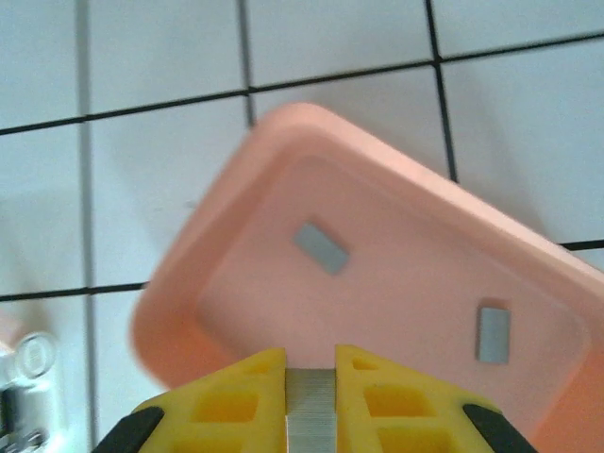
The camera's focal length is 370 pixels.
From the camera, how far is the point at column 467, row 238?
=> About 177 mm from the camera.
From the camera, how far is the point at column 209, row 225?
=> About 178 mm from the camera.
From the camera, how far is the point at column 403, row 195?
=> About 181 mm from the camera.
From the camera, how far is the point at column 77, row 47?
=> About 223 mm from the camera.
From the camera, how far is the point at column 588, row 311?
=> About 164 mm from the camera.
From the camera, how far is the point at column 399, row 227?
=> About 183 mm from the camera.
